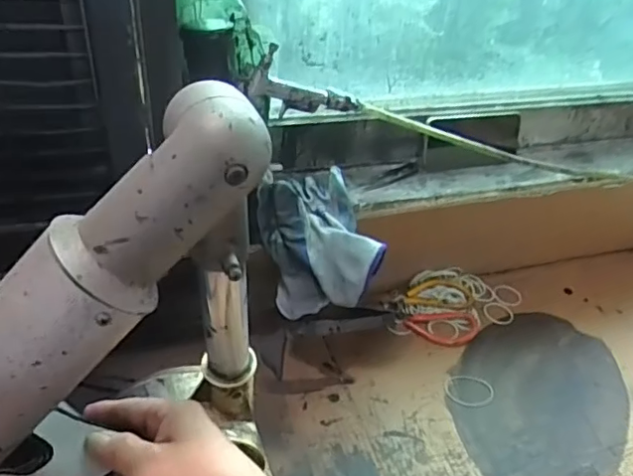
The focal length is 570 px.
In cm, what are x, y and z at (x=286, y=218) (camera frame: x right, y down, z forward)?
(-3.3, -2.2, 64.0)

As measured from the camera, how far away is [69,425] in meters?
0.367

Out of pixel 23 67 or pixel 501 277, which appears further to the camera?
pixel 501 277

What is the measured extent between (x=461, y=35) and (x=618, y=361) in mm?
504

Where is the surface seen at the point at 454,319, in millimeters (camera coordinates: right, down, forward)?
(196, 115, 815)

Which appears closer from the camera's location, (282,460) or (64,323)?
(64,323)

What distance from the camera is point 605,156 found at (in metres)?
0.941

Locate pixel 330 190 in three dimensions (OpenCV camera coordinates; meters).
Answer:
(0.017, -0.057, 0.690)

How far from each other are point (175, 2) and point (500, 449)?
0.596 m

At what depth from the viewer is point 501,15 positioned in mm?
801

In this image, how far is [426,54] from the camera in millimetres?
816

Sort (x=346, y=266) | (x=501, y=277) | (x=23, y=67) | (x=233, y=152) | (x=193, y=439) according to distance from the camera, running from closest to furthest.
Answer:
(x=233, y=152) → (x=193, y=439) → (x=23, y=67) → (x=346, y=266) → (x=501, y=277)

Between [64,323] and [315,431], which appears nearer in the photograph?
[64,323]

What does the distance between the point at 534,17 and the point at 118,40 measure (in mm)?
587

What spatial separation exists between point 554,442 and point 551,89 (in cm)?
55.6

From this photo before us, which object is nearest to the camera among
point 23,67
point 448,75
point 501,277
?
point 23,67

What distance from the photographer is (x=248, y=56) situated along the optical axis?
64.6 cm

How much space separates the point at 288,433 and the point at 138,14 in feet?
1.521

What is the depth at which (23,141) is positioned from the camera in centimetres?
56.6

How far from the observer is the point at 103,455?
1.152 ft

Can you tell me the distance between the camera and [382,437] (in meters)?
0.663

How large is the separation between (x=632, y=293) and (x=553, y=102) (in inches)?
12.22

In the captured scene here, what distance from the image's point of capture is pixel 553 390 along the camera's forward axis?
2.406 ft
